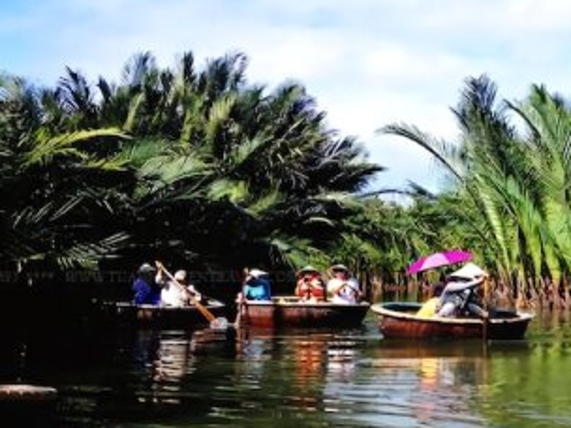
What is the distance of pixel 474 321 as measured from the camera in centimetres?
1545

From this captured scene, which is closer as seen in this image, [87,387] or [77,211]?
[87,387]

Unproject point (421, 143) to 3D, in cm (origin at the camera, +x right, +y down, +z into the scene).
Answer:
(311, -161, 2526)

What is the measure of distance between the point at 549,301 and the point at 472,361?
10.6 m

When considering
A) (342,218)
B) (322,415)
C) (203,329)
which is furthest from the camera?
(342,218)

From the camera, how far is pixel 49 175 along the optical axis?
54.2 ft

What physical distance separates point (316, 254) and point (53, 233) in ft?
39.4

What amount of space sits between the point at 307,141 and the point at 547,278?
10.0m

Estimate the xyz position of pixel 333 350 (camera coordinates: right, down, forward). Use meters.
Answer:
(0.65, 1.85, 15.05)

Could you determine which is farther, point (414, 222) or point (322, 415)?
point (414, 222)

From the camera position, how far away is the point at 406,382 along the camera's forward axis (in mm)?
11264

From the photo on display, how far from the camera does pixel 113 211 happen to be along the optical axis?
64.0 feet

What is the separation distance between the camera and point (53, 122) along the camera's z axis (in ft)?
67.7

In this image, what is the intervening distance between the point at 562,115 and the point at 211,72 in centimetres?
1331

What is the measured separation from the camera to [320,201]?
31.7m

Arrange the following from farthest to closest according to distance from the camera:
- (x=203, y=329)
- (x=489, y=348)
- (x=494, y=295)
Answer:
(x=494, y=295)
(x=203, y=329)
(x=489, y=348)

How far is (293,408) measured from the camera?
9370 millimetres

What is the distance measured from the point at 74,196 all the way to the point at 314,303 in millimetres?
4534

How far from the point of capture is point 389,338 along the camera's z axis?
53.1 ft

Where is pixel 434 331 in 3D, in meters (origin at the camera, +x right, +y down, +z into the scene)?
(2.14, 1.69, 15.78)

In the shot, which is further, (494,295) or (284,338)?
(494,295)

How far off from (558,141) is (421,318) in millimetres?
7188

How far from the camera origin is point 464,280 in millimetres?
16085
